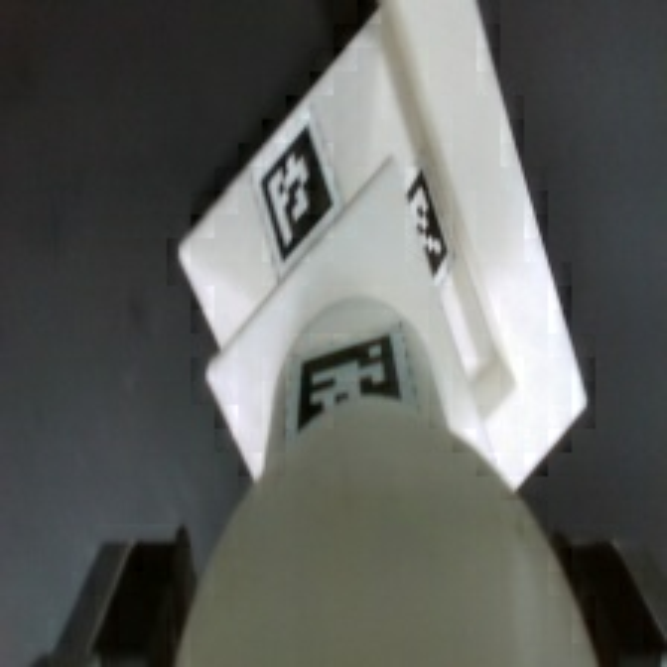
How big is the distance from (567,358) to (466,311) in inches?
1.40

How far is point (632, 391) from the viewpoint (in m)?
0.202

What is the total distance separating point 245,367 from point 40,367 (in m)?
0.107

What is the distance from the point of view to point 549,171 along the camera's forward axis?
0.183 meters

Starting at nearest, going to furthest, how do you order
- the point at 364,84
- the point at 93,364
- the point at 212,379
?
the point at 212,379 < the point at 364,84 < the point at 93,364

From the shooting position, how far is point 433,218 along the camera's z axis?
168 mm

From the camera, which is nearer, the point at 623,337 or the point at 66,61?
the point at 66,61

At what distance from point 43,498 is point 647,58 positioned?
254 millimetres

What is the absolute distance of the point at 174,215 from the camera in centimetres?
17.3

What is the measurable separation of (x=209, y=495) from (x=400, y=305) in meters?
0.109

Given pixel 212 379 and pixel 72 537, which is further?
pixel 72 537

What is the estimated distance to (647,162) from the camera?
0.611 ft

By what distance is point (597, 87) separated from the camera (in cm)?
18.0

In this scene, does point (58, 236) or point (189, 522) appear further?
point (189, 522)

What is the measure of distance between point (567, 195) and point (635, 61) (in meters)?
0.037

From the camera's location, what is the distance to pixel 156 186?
6.74 inches

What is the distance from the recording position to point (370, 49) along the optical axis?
159 mm

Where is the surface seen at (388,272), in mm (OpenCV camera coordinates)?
(13, -8, 118)

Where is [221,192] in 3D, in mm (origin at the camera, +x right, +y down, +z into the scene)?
(-43, -28, 173)

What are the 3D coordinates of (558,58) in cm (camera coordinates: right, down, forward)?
(8.2, -5.7, 17.7)

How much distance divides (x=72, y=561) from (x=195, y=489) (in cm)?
5.2

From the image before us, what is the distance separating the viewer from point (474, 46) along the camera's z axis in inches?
5.65

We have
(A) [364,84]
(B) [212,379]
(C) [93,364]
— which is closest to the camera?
(B) [212,379]
